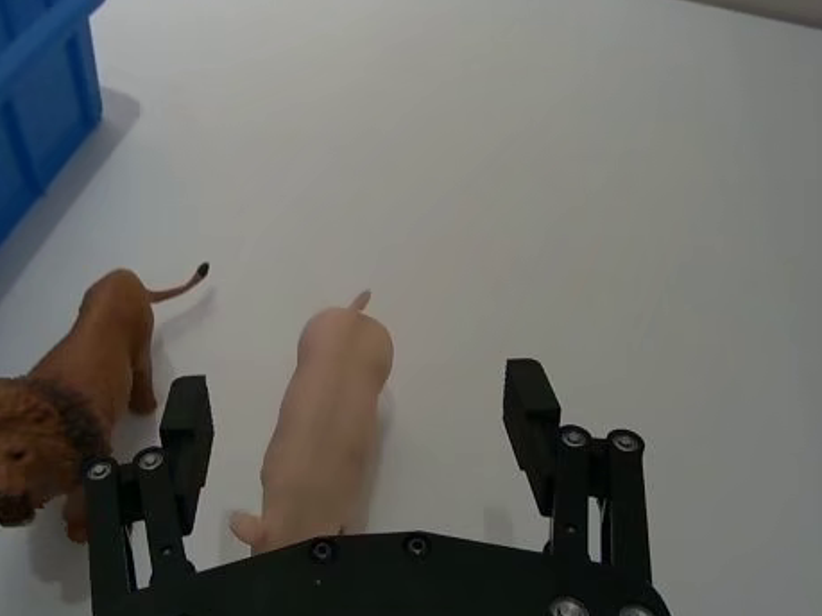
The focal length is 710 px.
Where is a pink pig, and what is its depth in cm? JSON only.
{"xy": [317, 457], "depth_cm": 18.9}
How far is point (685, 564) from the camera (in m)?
0.22
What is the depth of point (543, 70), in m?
0.40
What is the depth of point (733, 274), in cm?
30.6
